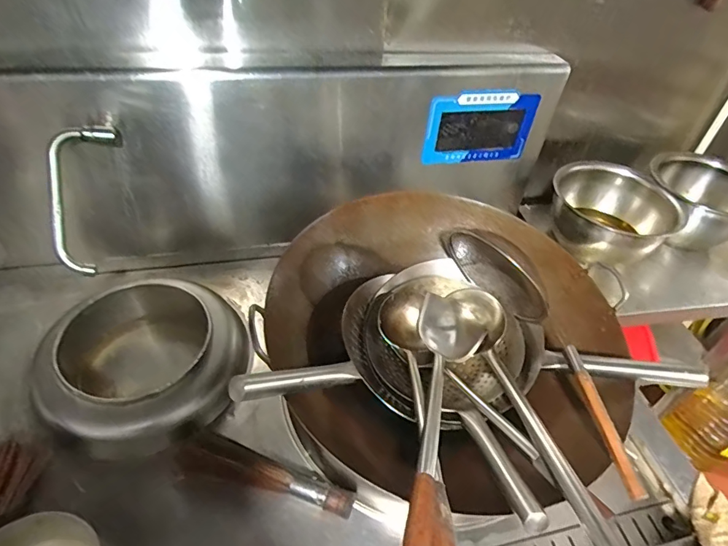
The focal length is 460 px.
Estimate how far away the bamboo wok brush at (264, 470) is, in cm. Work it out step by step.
Edge pixels: (178, 446), (354, 498)
Actual size across the view ≈ 28.8 cm
Apparent size = sqrt((354 - 178)^2 + (498 - 446)^2) = 184 px
Distance = focal length * actual size / apparent size = 460 * 28.8 / 184 = 72.0 cm
